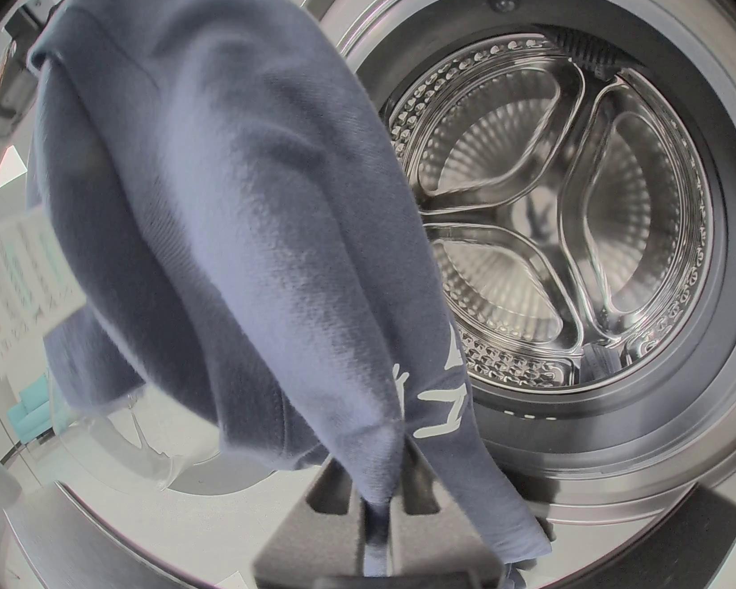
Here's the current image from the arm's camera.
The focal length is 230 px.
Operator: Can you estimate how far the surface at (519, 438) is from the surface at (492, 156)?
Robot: 38.1 cm
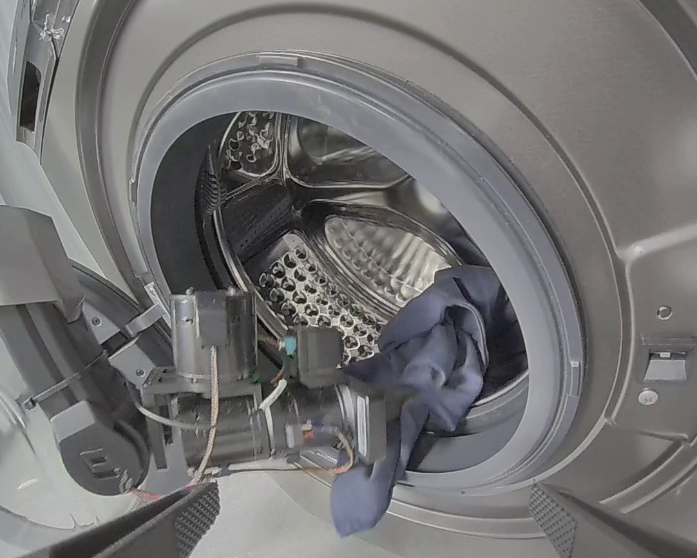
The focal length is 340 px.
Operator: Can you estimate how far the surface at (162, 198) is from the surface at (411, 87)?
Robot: 19.1 cm
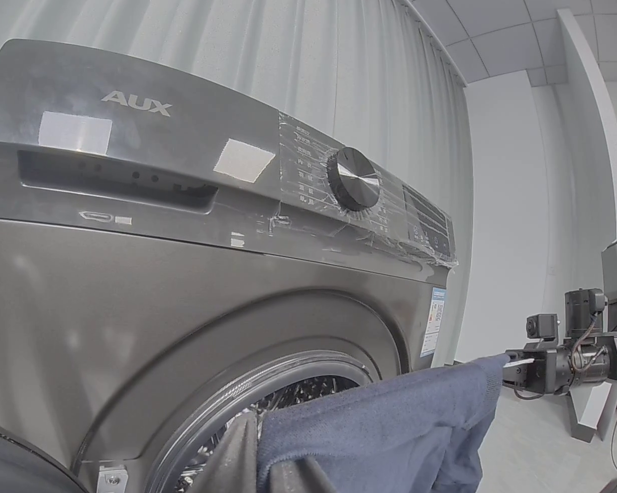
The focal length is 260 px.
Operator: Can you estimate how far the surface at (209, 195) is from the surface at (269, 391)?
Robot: 17.0 cm
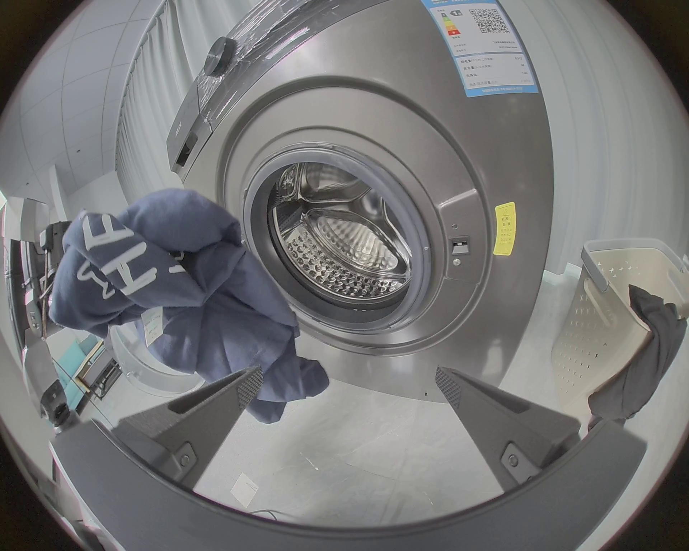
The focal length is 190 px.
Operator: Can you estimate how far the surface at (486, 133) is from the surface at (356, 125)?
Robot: 11.9 cm
